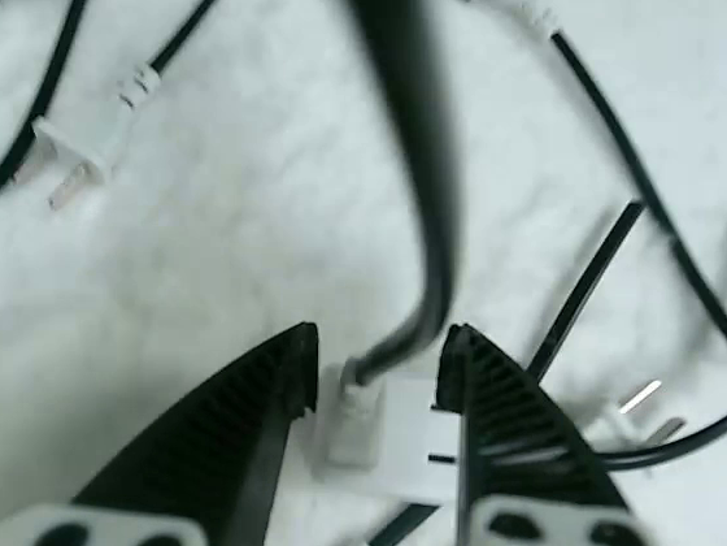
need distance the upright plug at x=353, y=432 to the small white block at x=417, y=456 19 mm
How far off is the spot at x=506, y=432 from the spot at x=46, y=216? 144 mm
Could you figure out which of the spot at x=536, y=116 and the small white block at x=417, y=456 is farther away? the spot at x=536, y=116
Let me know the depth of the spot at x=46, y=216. 171 mm
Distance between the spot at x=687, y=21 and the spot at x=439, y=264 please 138 mm
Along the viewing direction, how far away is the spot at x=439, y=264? 179 mm
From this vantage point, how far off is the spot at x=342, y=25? 202 mm
